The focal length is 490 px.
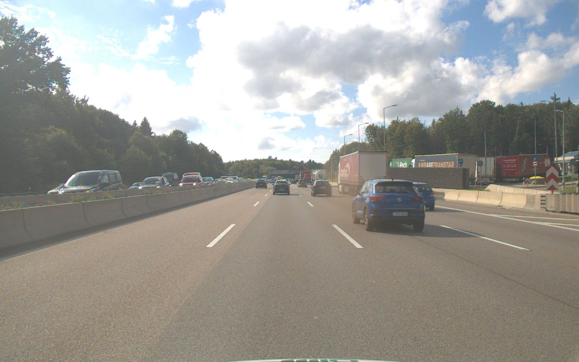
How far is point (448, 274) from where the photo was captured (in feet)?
26.3

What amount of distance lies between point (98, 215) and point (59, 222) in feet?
9.17

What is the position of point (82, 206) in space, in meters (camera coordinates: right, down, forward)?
(-6.49, 0.83, 14.93)

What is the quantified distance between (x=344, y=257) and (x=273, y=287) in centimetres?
301

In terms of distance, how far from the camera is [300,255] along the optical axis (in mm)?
9916

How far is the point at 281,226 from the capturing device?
16.2m

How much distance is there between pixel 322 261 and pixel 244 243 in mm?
3241

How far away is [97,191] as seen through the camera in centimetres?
1953

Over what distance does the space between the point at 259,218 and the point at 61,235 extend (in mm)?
7968

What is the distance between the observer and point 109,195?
1769cm

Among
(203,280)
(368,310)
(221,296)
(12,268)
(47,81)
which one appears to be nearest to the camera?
(368,310)

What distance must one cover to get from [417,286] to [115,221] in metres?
13.0

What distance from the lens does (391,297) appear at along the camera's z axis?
646cm

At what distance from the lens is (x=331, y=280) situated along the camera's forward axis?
753cm

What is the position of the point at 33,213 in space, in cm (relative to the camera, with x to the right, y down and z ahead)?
(-647, 84, 1210)

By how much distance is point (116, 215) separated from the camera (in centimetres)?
1770

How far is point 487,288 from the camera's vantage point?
23.0 feet

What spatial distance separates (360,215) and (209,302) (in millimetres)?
10944

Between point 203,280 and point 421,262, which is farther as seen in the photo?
point 421,262

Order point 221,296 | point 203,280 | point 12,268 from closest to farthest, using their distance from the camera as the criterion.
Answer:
1. point 221,296
2. point 203,280
3. point 12,268

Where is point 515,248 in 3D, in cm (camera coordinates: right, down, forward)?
(503, 153, 1109)

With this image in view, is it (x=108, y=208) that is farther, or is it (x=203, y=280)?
(x=108, y=208)

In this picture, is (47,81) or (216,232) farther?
(47,81)
